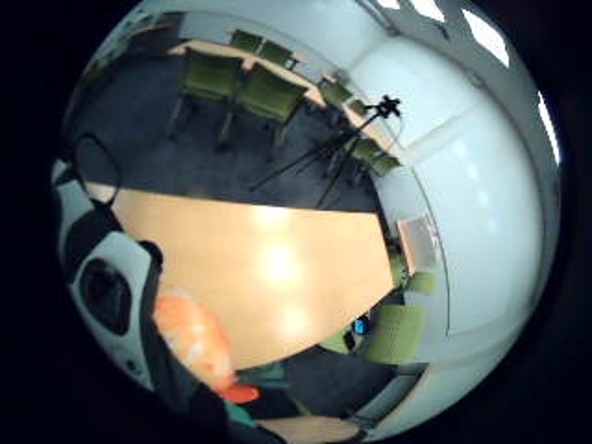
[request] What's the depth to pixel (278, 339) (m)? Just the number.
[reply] 0.298
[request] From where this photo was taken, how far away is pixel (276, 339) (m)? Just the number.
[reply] 0.296
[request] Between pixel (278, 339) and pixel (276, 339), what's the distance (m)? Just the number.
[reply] 0.006
